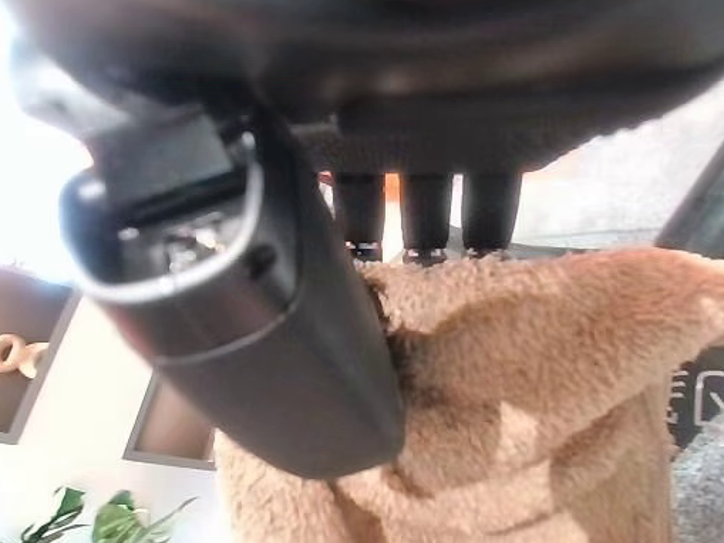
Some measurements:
Q1. camera to pixel (x=620, y=360) distance pls
A1. Approx. 8.0cm

Q2. In this picture, how far from the camera is pixel (x=471, y=16)?
A2. Approx. 4.5cm

Q3. Estimate the distance that separates pixel (x=380, y=478) and pixel (x=453, y=294).
A3. Approx. 4.4cm

Q4. Which has the larger depth value, pixel (x=380, y=478) or pixel (x=228, y=111)?
A4. Pixel (x=380, y=478)

Q5. the depth at pixel (x=299, y=459)?
A5. Approx. 7.8cm

Q6. Give the depth of pixel (x=302, y=397) relative to the camera.
A6. Approx. 6.6cm

